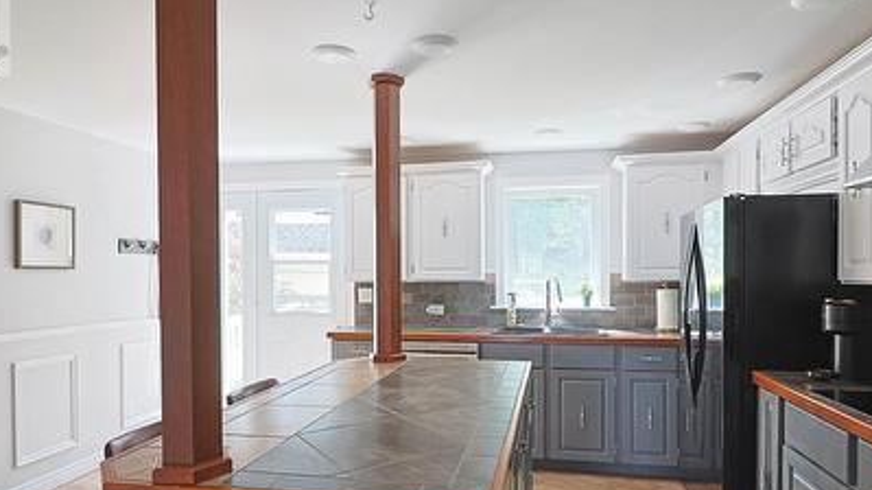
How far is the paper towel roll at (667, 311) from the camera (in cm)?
435.2
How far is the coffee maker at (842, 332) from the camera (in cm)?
230.1
